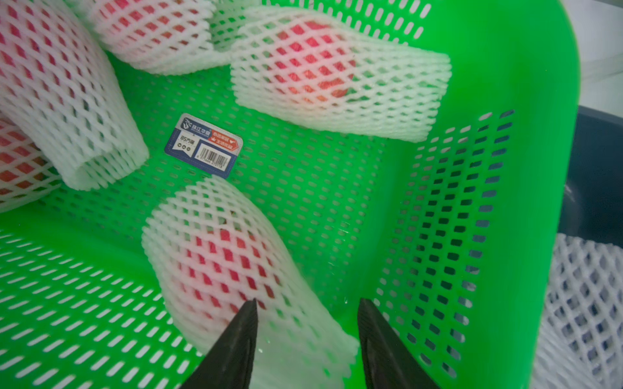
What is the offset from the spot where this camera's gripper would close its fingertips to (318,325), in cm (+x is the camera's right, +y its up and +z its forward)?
(0.4, -0.8, 0.5)

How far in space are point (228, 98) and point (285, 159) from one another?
0.067m

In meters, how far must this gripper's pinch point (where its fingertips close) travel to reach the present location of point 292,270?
0.027

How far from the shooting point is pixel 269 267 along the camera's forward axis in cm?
11.0

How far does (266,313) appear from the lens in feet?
0.320

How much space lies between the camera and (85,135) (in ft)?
0.405

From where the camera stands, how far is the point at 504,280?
0.091m

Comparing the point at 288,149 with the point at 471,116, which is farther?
the point at 288,149

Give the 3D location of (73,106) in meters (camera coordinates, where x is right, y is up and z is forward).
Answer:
(-0.133, 0.044, 0.123)

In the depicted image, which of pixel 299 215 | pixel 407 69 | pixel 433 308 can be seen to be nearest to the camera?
pixel 433 308

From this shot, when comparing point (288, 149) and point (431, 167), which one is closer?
point (431, 167)

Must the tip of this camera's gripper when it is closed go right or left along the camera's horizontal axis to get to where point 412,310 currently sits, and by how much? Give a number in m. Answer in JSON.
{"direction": "right", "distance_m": 0.060}

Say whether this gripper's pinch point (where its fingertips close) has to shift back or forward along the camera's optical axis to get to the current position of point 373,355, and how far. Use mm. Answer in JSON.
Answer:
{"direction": "back", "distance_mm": 17}

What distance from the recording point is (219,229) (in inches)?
4.63

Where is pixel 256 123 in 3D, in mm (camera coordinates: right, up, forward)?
(-44, 51, 181)

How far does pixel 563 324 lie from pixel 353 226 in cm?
14.0

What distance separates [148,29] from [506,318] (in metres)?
0.220

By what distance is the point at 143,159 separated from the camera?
0.156 meters

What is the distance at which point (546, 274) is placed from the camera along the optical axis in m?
0.088

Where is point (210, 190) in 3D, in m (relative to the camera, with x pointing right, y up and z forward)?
(-0.063, -0.001, 0.139)

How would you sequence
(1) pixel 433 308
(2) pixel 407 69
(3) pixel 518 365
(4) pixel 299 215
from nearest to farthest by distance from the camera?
(3) pixel 518 365 → (1) pixel 433 308 → (2) pixel 407 69 → (4) pixel 299 215

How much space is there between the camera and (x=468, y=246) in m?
0.108

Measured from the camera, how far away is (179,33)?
4.78 inches

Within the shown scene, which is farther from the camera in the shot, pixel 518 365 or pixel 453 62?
pixel 453 62

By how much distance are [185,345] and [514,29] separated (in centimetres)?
23.8

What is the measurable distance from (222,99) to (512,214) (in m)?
0.199

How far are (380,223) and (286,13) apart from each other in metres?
0.151
